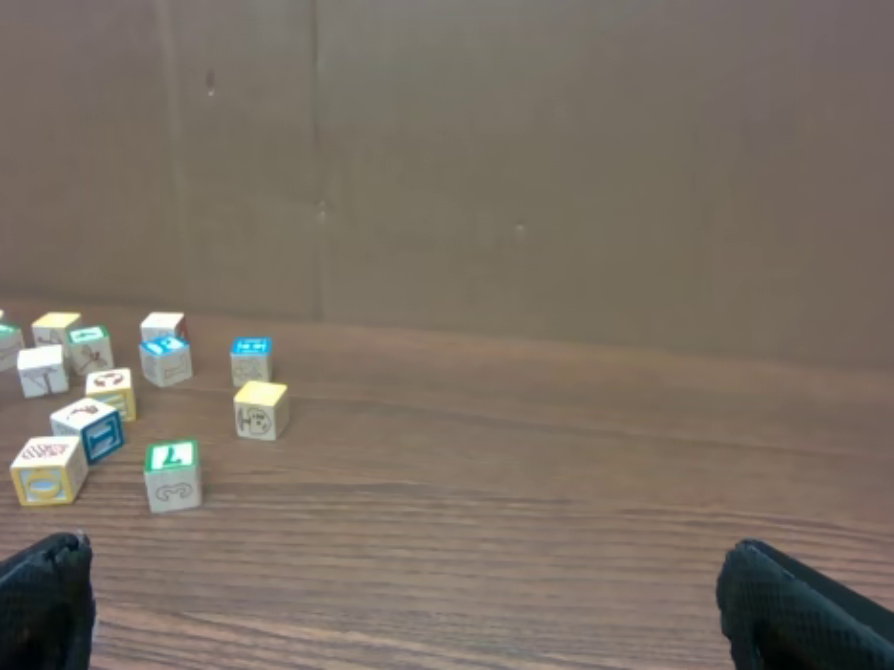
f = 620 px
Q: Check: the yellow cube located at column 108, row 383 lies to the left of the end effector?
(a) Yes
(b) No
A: (a) Yes
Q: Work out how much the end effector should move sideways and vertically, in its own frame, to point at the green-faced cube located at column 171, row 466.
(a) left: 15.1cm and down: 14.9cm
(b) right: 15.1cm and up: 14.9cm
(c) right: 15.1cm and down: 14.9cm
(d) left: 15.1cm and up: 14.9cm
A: (a) left: 15.1cm and down: 14.9cm
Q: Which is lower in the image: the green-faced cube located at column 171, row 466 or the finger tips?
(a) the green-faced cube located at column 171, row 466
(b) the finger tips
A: (b) the finger tips
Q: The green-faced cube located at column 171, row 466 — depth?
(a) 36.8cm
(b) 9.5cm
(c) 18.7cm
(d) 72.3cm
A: (a) 36.8cm
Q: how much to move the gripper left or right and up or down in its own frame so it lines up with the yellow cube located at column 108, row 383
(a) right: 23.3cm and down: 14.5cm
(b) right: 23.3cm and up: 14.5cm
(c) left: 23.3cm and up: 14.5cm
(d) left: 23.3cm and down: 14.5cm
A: (d) left: 23.3cm and down: 14.5cm
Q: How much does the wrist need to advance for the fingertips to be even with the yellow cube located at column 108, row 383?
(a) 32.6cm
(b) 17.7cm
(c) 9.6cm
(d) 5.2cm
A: (a) 32.6cm
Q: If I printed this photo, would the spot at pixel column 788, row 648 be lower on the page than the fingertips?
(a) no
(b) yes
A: (b) yes
